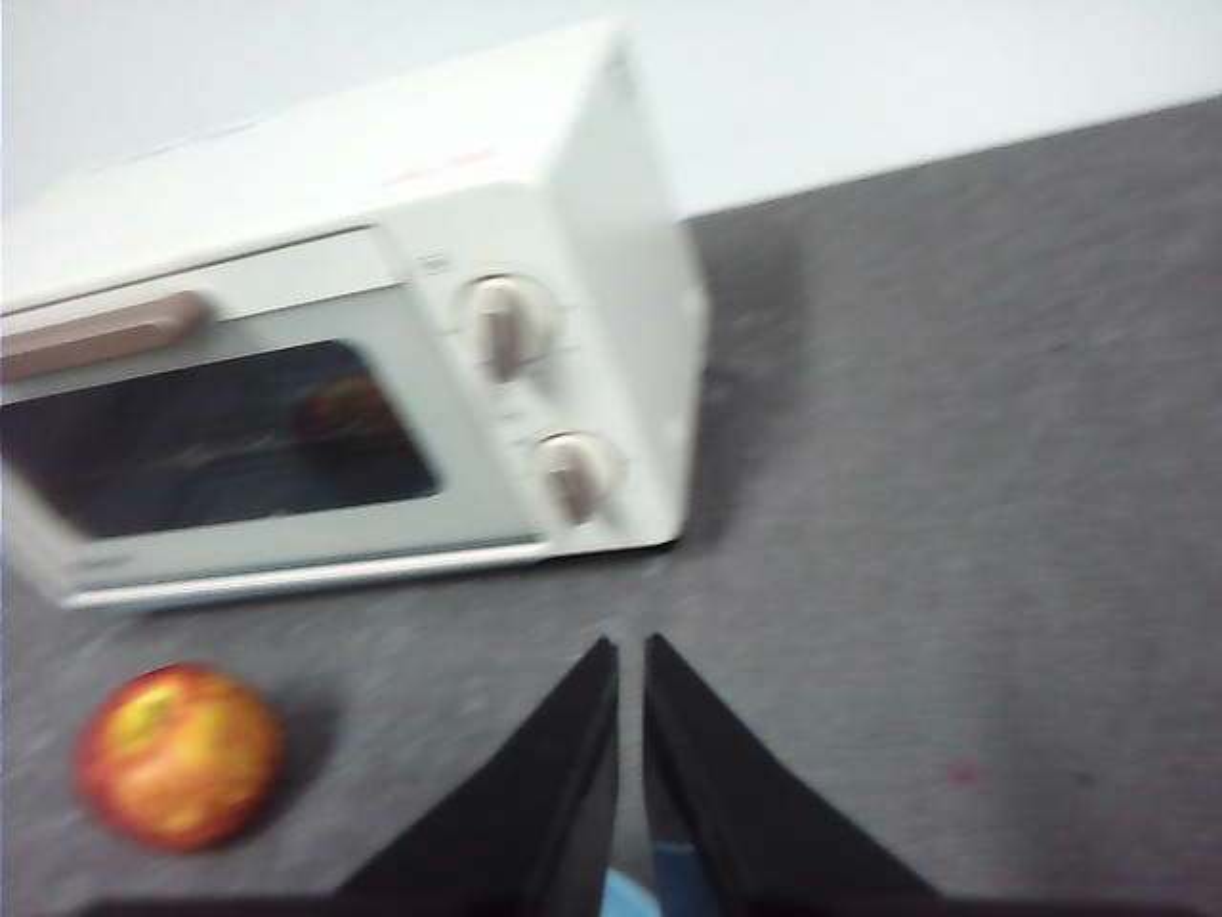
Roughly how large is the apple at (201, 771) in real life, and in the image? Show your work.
Actual size: about 7.7 cm
Endpoints: (103, 703), (256, 810)
Size in the image = sqrt((256 - 103)^2 + (810 - 703)^2) = 187 px
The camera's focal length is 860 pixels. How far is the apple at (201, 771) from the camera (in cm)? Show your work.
Distance from the camera = focal length * actual size / size in the image = 860 * 7.7 / 187 = 35.4 cm
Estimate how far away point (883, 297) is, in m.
0.55
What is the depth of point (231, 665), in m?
0.45
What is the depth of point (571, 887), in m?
0.08
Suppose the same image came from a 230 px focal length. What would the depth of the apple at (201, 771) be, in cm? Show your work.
Distance from the camera = focal length * actual size / size in the image = 230 * 7.7 / 187 = 9.5 cm
